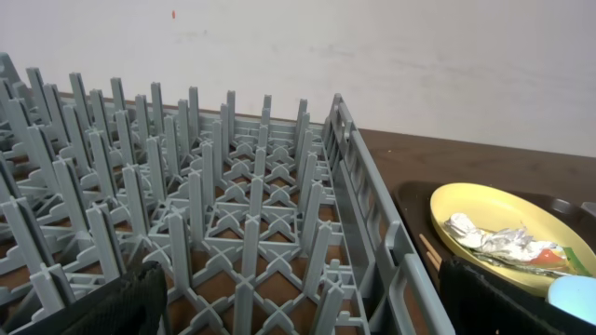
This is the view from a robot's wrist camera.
more remote of the spot at pixel (52, 263) and the plain pale wall located at (391, 56) ... The plain pale wall located at (391, 56).
the spot at pixel (111, 128) observed depth ... 43.2 centimetres.
depth to the spot at pixel (74, 122) ... 33.8 centimetres.
